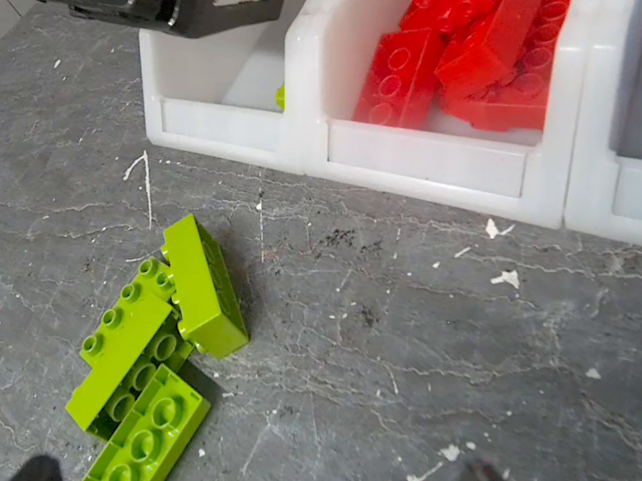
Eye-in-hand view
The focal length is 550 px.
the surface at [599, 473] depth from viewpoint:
0.21 m
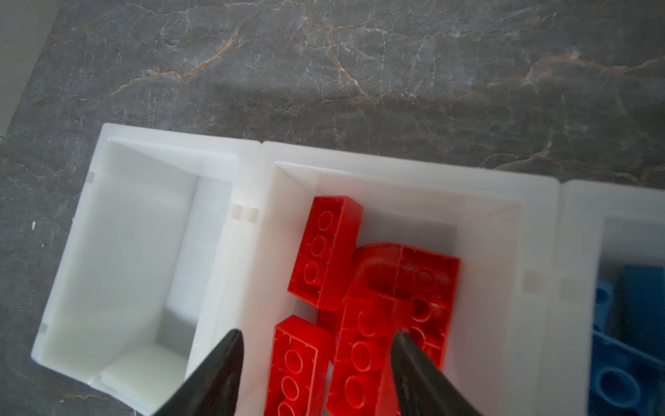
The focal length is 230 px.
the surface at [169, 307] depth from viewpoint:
0.21 m
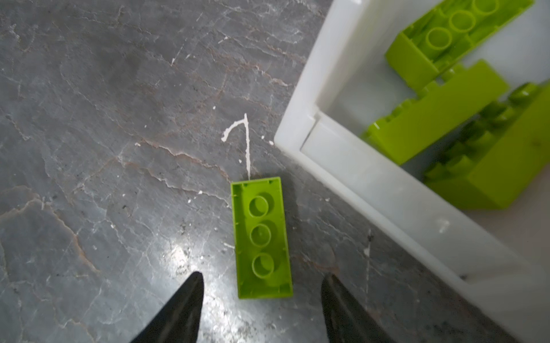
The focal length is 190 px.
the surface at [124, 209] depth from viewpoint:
0.14 m
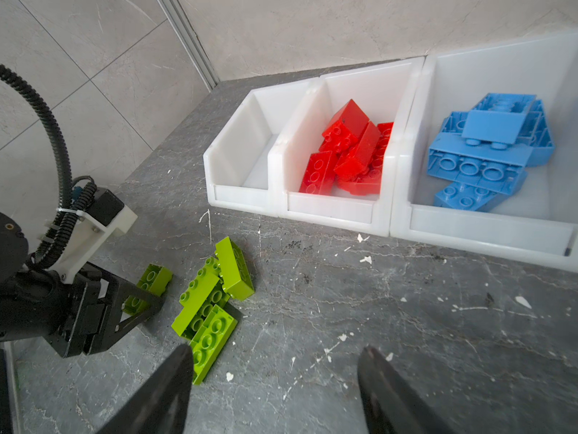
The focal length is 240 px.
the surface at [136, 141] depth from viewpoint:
0.66 m
